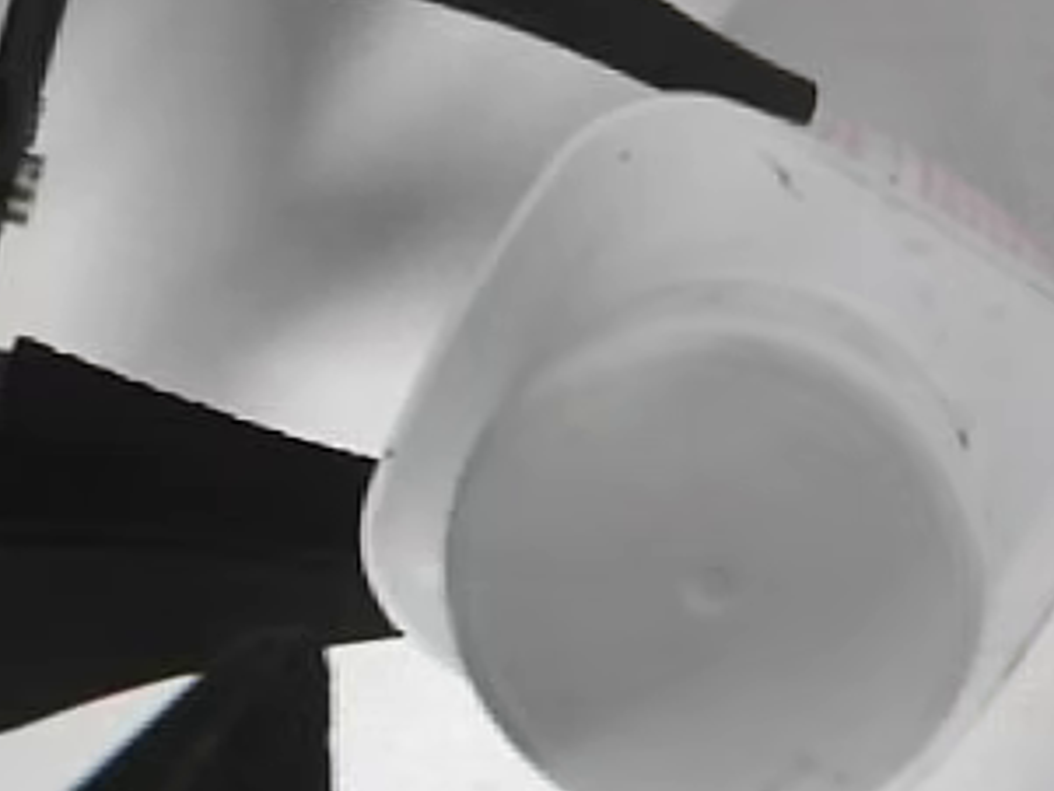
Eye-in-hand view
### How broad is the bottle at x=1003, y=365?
Approximately 5.6 centimeters

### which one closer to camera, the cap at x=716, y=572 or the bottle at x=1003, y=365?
The cap

